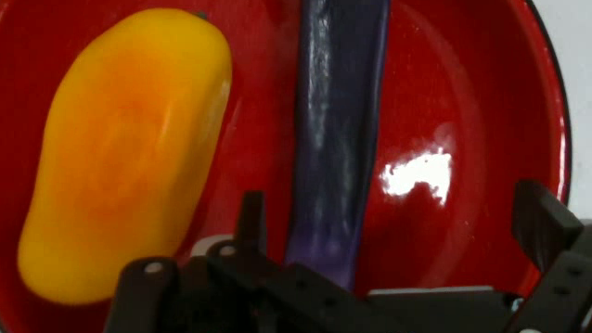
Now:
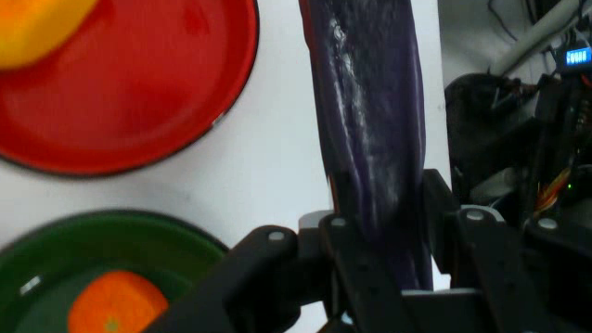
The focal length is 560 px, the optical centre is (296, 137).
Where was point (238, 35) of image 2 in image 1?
[492, 73]
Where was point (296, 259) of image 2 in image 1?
moved
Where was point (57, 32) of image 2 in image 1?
[197, 188]
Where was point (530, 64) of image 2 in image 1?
out of view
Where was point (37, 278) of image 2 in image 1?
out of view
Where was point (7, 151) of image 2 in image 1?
out of view
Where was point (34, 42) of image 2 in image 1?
[176, 226]
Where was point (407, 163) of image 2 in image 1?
moved
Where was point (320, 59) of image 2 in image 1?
moved
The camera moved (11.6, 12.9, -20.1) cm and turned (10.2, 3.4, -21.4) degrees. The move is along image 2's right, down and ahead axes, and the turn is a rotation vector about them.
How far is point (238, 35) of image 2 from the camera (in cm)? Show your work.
Same point in image 1: (492, 73)
Lens distortion: small
Without the rotation = (492, 73) rotated by (-10.2, -3.4, 21.4) degrees = (449, 240)
Disparity in x = 449 − 238 = 211 px
Pixels from centre = 449 − 296 = 153 px
Depth = (focal length × move right − pixels from centre × move ahead) ÷ disparity = (560 × 11.6 − 153 × (-20.1)) ÷ 211 = (6496 − (-3075.3)) ÷ 211 = 9571.3 ÷ 211 = 45.4 cm
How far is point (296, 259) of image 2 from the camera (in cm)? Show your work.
Same point in image 1: it moved, so can't triangulate
Estimated depth ≈ 14.6 cm
